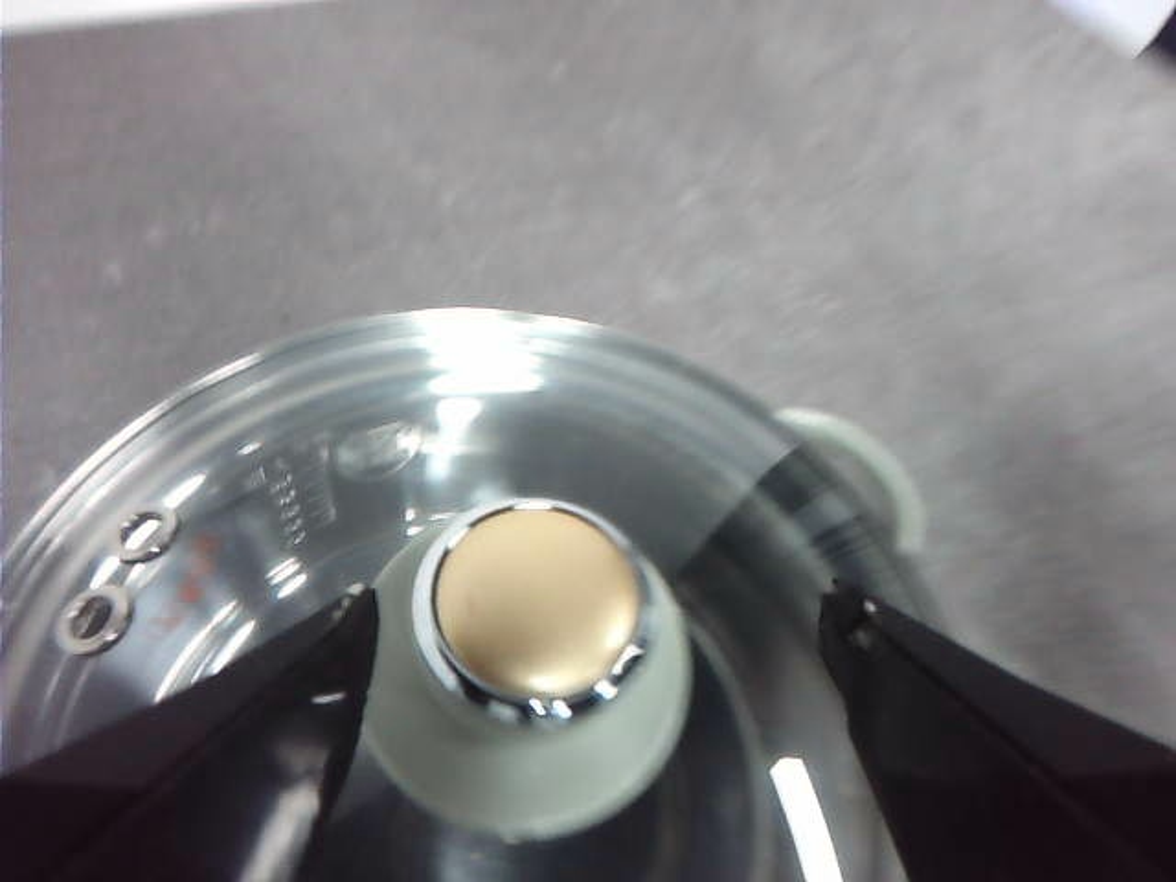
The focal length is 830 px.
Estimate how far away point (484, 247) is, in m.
0.485
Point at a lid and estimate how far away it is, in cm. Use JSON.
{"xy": [276, 478], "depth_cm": 24.4}
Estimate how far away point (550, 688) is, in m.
0.153
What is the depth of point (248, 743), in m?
0.091
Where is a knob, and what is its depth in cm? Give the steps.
Location: (535, 644)
Edges: (467, 533), (607, 673)
Size in pixels = sqrt((607 - 467)^2 + (673 - 533)^2) = 198 px
Physical size ≈ 3.9 cm
Depth = focal length * physical size / size in pixels = 830 * 3.9 / 198 = 16.3 cm
